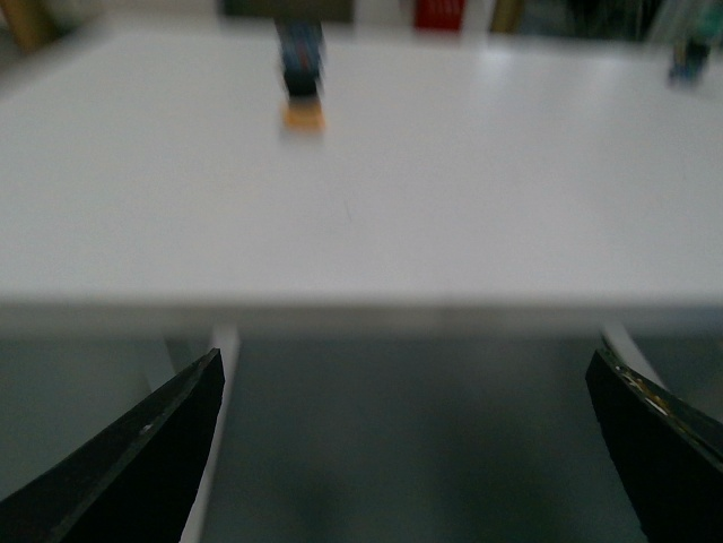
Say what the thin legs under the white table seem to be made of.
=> They seem to be made of metal, possibly painted.
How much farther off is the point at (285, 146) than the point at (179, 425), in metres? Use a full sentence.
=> Relative to the camera, the point at (285, 146) is deeper than the point at (179, 425) by 0.348 m.
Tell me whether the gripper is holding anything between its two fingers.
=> No, there is nothing held between the fingers.
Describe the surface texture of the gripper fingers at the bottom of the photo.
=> They look dark and slightly rough, with a fine grainy texture.
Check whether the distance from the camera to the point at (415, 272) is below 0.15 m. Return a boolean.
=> False
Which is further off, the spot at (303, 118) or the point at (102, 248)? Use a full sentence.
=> Looking at the spot at (303, 118) and the point at (102, 248), the one further back is the spot at (303, 118).
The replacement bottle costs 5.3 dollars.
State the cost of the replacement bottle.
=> 5.3 dollars
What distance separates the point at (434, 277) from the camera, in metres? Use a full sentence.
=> The point at (434, 277) sits 0.278 m from the camera.
